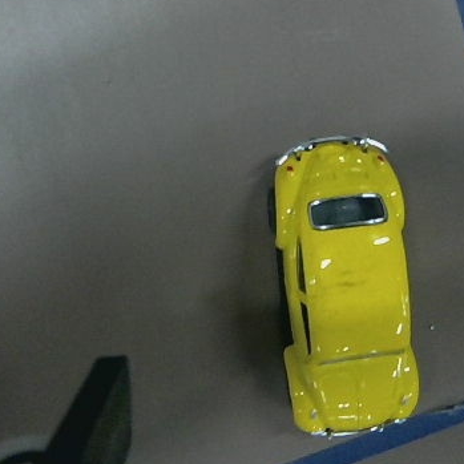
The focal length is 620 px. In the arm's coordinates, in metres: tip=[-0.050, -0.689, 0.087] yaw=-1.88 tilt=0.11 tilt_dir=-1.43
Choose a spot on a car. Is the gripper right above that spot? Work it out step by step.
Car: at (335, 206)
Spot straight below the gripper: (283, 303)
Offset right in the image ~ 0.017 m
Offset up in the image ~ 0.036 m
Image right, in the arm's axes = (cos(yaw), sin(yaw)) = (cos(-1.88), sin(-1.88)) = (-0.304, -0.953)
Image up, in the arm's axes = (-sin(yaw), cos(yaw)) = (0.953, -0.304)
Move = offset right * image right + offset up * image up = 0.017 * (-0.304, -0.953) + 0.036 * (0.953, -0.304) = (0.029, -0.027) m
New position = tip + move = (-0.050, -0.689) + (0.029, -0.027) = (-0.021, -0.716) m
Distance to move = sqrt(0.029**2 + (-0.027)**2) = 0.040 m
Lined up (within 0.02 m)? 0.040 >= 0.02, so no
